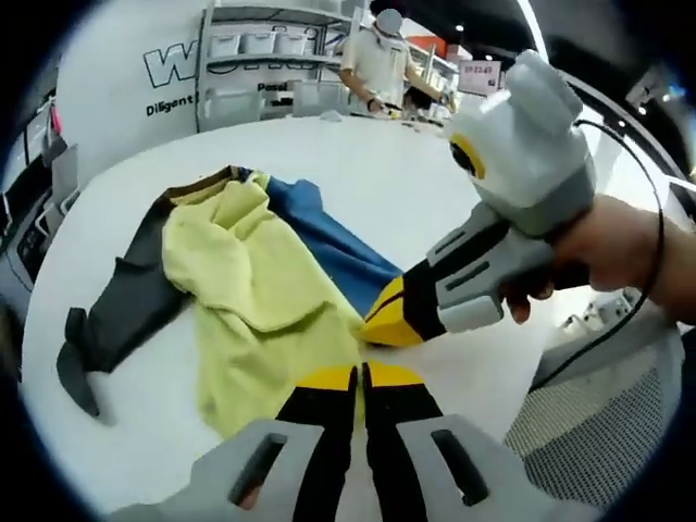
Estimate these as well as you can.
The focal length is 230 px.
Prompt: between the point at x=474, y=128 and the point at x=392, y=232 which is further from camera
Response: The point at x=392, y=232 is farther.

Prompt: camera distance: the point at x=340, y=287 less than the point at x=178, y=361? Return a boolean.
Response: False

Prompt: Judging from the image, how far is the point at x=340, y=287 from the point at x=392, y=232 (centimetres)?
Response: 12.0 centimetres

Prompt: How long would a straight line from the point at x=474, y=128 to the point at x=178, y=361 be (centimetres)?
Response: Roughly 24.4 centimetres.

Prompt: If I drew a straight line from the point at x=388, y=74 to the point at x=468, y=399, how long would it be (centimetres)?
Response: Around 158.7 centimetres.

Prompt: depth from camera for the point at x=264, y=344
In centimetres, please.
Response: Approximately 15.2 centimetres.

